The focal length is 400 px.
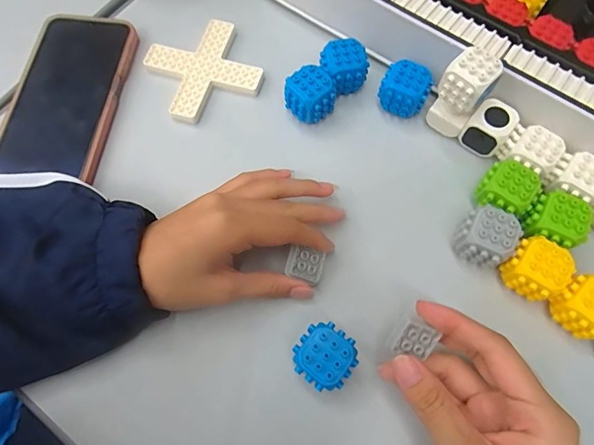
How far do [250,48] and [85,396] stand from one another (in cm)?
31.0

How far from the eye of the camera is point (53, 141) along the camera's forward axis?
1.065ft

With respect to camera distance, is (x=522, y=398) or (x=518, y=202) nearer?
(x=522, y=398)

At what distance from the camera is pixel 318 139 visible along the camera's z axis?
1.101 ft

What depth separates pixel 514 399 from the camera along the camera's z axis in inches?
7.72

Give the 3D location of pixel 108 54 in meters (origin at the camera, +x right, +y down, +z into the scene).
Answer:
(-0.163, -0.145, 0.345)

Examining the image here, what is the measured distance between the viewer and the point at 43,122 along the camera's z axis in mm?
329

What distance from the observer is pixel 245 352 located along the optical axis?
0.270 meters

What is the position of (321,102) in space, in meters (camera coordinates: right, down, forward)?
(0.019, -0.093, 0.311)

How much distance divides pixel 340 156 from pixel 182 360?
197 mm

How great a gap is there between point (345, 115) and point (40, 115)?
254mm

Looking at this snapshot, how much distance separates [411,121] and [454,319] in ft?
0.588

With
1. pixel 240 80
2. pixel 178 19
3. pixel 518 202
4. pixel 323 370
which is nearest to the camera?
pixel 323 370

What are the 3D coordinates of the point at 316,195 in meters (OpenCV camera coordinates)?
(0.014, -0.020, 0.293)

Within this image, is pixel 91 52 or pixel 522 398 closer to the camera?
pixel 522 398

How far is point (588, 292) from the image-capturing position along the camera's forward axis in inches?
9.92

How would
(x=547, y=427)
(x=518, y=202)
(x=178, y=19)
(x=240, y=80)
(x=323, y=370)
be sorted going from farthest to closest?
(x=178, y=19) > (x=240, y=80) > (x=518, y=202) > (x=323, y=370) > (x=547, y=427)

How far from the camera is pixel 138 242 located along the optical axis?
0.253 m

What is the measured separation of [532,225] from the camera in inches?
10.87

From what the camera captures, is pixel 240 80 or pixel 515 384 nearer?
pixel 515 384

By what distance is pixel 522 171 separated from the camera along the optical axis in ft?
0.909

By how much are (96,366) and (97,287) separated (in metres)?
0.070

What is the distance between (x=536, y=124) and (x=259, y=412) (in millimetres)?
282
